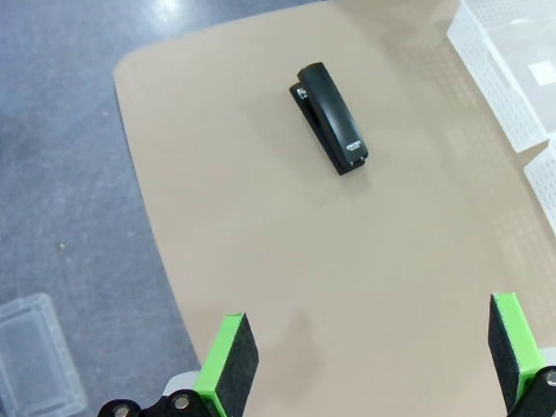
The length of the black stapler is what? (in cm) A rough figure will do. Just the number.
12
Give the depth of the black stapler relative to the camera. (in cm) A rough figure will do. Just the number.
44
